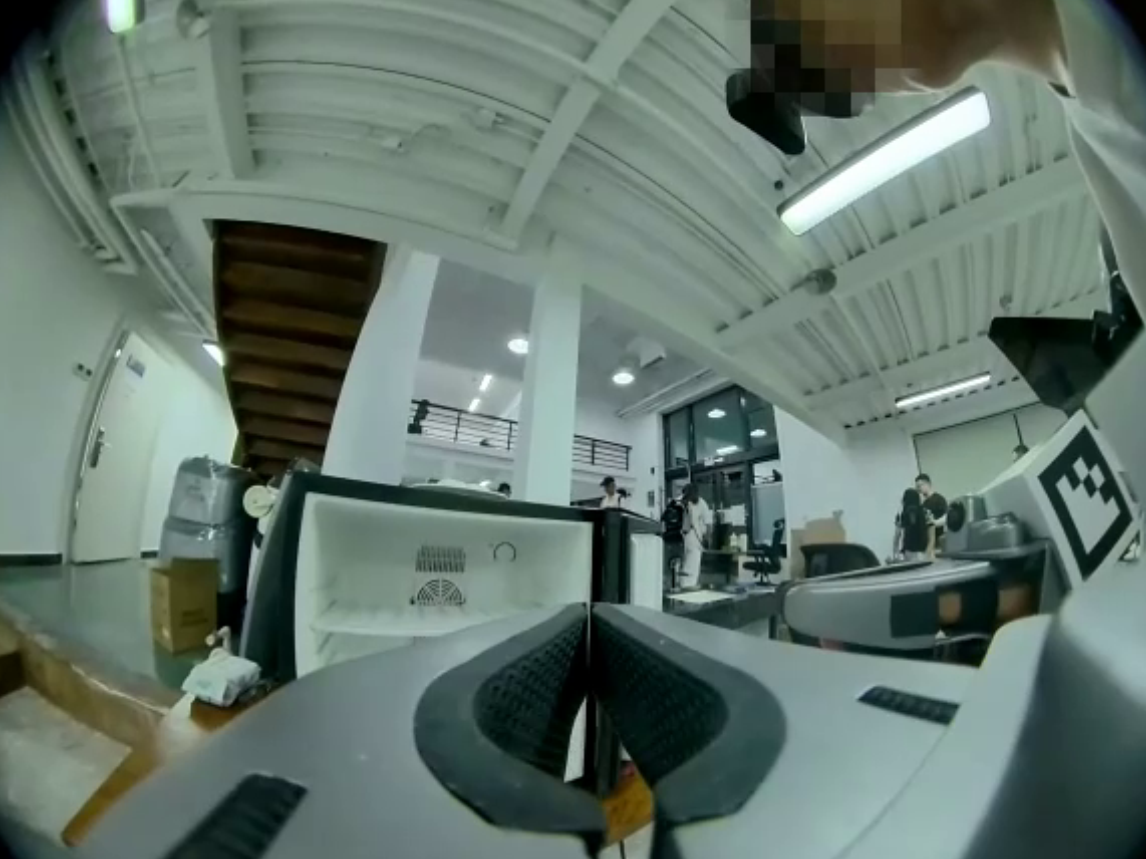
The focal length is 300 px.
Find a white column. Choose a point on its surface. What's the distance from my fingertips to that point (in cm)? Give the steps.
Where the fingertips would meet: at (606, 596), depth ≈ 11.0 cm
White column: at (544, 380), depth ≈ 143.9 cm
Ahead = object depth - fingertip depth = 143.9 - 11.0 = 132.9 cm
Right of the fingertips ≈ -20.9 cm
Down from the fingertips ≈ -43.3 cm
Total distance = sqrt(ahead^2 + right^2 + down^2) = sqrt(132.9^2 + (-20.9)^2 + (-43.3)^2) = 141.3 cm
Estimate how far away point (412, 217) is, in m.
1.23
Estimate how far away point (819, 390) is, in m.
3.06
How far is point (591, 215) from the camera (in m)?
1.48
